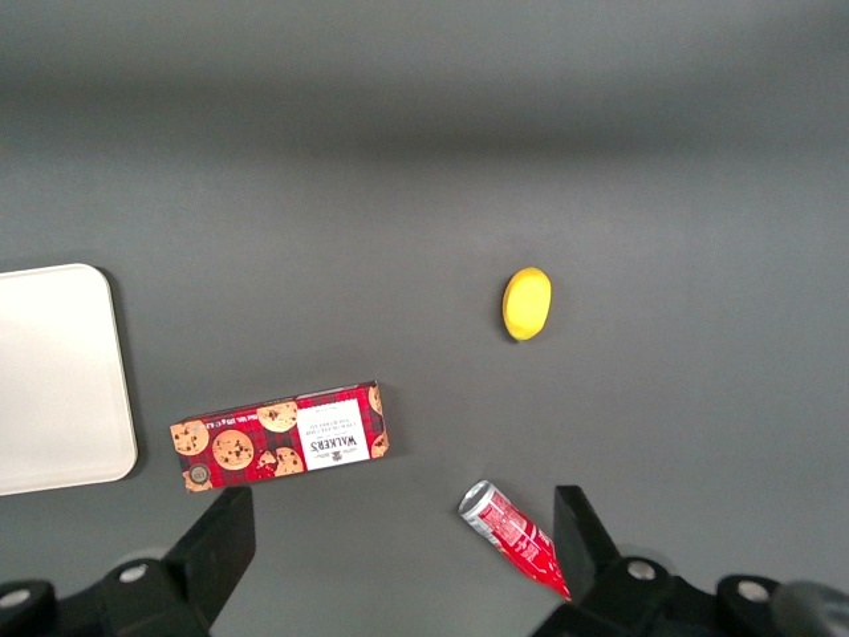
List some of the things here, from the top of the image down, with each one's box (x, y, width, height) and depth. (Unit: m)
yellow lemon: [503, 267, 48, 74]; 0.545 m
red cookie box: [170, 381, 219, 111]; 0.567 m
red soda can: [458, 480, 114, 121]; 0.570 m

